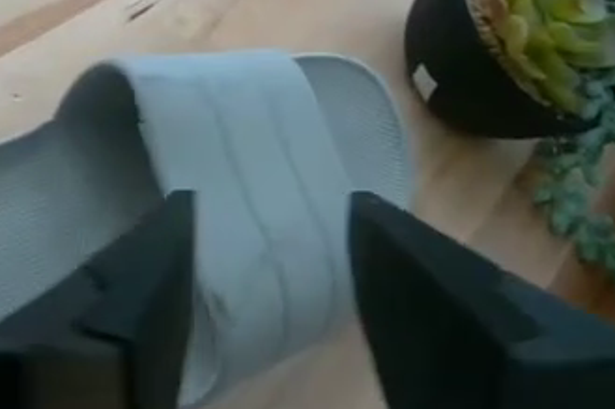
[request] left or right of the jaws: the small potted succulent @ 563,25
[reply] Right
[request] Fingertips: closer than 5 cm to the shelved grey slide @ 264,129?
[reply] No
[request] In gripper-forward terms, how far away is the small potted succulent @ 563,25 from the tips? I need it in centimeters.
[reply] 13.6 cm
